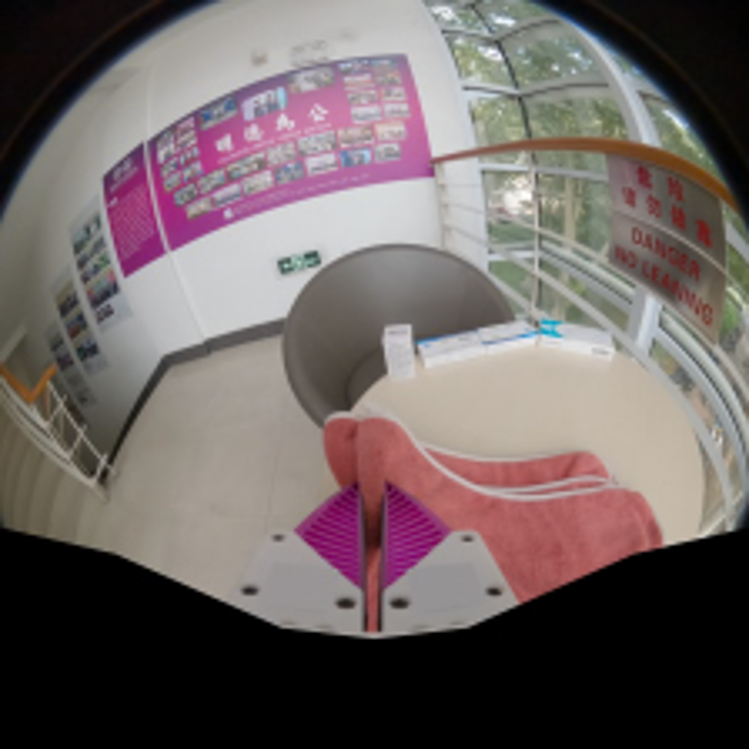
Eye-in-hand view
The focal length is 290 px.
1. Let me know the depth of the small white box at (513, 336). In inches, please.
19.1 inches.
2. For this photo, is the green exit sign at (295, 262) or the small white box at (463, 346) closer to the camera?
The small white box.
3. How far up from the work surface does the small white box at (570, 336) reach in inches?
0.9 inches.
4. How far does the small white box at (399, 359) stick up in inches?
3.0 inches.
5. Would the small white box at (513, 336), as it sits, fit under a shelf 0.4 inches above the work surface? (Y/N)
N.
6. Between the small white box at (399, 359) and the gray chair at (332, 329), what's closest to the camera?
The small white box.
